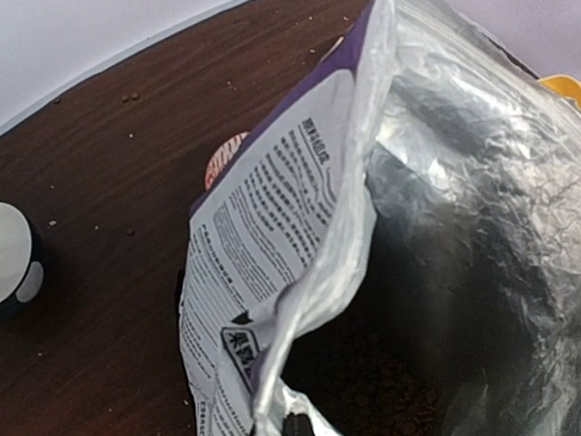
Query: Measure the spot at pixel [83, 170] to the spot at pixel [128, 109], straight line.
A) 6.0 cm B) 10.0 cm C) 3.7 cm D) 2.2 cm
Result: B
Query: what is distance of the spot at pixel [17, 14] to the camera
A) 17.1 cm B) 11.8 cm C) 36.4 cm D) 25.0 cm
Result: C
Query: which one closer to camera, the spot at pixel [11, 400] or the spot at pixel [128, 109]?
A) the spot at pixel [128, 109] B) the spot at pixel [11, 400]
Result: B
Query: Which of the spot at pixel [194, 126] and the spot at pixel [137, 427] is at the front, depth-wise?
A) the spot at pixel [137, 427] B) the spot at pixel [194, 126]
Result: A
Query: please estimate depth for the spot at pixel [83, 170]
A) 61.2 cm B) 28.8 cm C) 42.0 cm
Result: C
